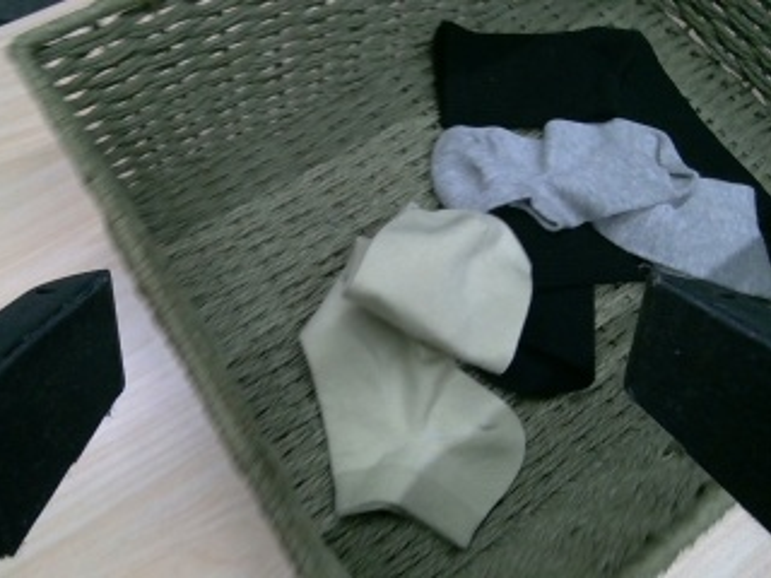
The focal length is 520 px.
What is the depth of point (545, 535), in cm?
23.4
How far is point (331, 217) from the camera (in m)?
0.297
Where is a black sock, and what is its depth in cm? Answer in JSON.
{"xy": [562, 326], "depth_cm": 26.5}
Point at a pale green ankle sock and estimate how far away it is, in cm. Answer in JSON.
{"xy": [422, 372], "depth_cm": 25.7}
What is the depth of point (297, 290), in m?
0.281
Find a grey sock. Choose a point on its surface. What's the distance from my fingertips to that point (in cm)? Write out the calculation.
Where the fingertips would meet: at (384, 298), depth ≈ 11.2 cm
Grey sock: at (598, 191), depth ≈ 27.5 cm
Ahead = object depth − fingertip depth = 27.5 − 11.2 = 16.3 cm
Right of the fingertips ≈ 12.8 cm
Down from the fingertips ≈ -5.4 cm
Straight-line distance = √(ahead² + right² + down²) = √(16.3² + 12.8² + (-5.4)²) = 21.4 cm
